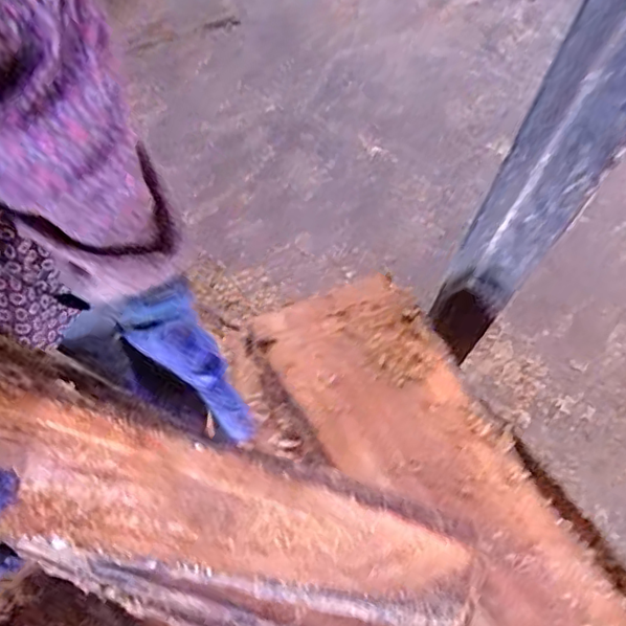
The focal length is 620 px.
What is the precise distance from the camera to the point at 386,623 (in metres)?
0.453

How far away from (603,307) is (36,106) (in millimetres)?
1170

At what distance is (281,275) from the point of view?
4.268ft

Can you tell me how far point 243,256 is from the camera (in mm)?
1319

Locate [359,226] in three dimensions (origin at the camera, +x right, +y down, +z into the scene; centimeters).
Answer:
(9.4, -16.8, 134.6)

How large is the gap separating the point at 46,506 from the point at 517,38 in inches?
55.51

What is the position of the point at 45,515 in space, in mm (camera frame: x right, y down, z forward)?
(-193, 146, 419)

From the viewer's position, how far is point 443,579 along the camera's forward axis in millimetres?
460

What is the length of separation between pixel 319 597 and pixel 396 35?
1361 millimetres

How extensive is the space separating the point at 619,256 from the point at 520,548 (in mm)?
950

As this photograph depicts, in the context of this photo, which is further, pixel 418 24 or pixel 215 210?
pixel 418 24

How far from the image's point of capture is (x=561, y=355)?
1239 mm

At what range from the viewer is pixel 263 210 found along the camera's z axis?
1.365 metres

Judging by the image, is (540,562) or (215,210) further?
(215,210)

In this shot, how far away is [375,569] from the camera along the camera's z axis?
450mm

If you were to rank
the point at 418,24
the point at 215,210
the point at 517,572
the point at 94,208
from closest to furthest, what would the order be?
1. the point at 94,208
2. the point at 517,572
3. the point at 215,210
4. the point at 418,24

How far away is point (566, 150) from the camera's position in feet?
1.483

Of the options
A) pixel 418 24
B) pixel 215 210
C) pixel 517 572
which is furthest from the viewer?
pixel 418 24

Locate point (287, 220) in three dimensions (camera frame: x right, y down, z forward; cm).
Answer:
(-5.7, -18.4, 135.9)

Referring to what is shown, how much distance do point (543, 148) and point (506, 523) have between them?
314 mm

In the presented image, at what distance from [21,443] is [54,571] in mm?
106

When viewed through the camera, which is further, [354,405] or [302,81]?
[302,81]

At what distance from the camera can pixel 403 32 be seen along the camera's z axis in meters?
1.516
